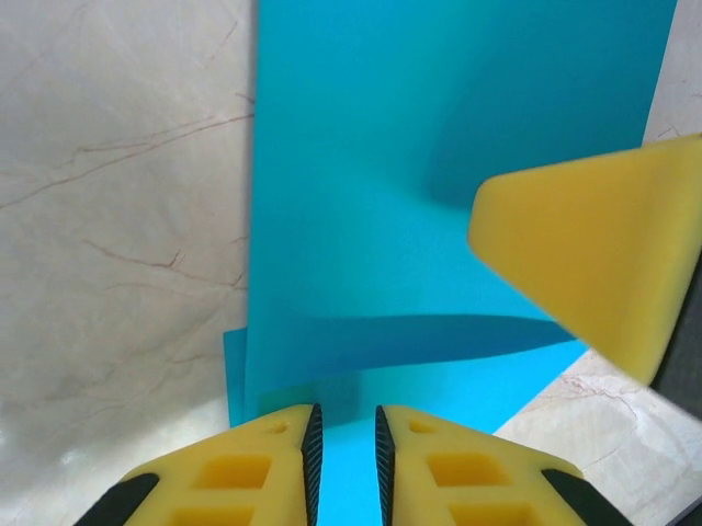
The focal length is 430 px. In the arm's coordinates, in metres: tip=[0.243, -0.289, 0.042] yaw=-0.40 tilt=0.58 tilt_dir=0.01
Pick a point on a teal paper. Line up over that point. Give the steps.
Teal paper: pixel (393, 104)
Spot straight below the gripper: (301, 381)
Error right in the picture ≈ 0.025 m
Error up in the picture ≈ 0.069 m
Picture right, in the arm's axes = (cos(yaw), sin(yaw)) = (cos(-0.40), sin(-0.40)) = (0.921, -0.389)
Picture up, in the arm's axes = (-sin(yaw), cos(yaw)) = (0.389, 0.921)
Move = error right × picture right + error up × picture up = 0.025 × (0.921, -0.389) + 0.069 × (0.389, 0.921) = (0.050, 0.054) m
Goal = tip + move = (0.243, -0.289) + (0.050, 0.054) = (0.293, -0.235) m
Length of the move = √(0.050² + 0.054²) = 0.074 m
Lined up already (within 0.02 m)? 0.074 ≥ 0.02, so no
